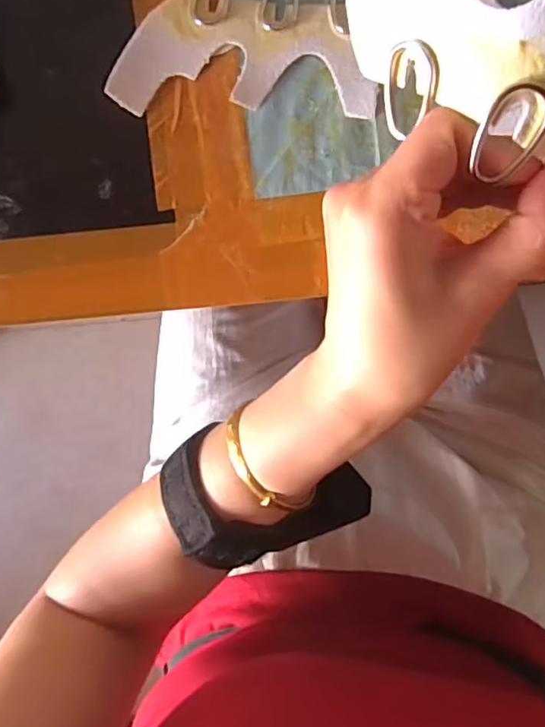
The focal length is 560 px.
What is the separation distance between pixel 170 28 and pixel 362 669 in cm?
31.6

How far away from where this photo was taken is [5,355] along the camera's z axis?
112.5 centimetres

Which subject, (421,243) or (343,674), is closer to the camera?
(421,243)

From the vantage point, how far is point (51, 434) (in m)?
1.13

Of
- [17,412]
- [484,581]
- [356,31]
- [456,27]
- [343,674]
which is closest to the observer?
[456,27]

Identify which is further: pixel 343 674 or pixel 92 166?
pixel 92 166

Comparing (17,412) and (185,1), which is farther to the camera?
(17,412)

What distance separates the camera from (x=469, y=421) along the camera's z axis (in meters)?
0.44

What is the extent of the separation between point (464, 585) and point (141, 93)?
1.144 feet

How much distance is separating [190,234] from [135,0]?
12.5cm

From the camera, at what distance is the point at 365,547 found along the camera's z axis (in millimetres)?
370

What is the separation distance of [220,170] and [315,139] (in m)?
0.05

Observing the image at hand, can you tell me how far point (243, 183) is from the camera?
0.28 metres

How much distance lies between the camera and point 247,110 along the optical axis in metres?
0.27

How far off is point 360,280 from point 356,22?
0.09m

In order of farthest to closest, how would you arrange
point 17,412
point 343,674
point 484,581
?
point 17,412, point 484,581, point 343,674

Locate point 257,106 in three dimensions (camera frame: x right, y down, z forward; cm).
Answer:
(-0.7, -13.0, 27.3)

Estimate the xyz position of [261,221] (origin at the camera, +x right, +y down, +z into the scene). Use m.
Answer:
(-0.005, -0.073, 0.280)

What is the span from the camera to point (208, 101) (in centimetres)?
27.7

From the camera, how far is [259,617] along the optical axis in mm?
377

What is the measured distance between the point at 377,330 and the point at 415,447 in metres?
0.24

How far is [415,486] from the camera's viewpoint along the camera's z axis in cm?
40.0

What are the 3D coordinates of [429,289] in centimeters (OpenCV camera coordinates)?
(5.4, -2.6, 18.5)
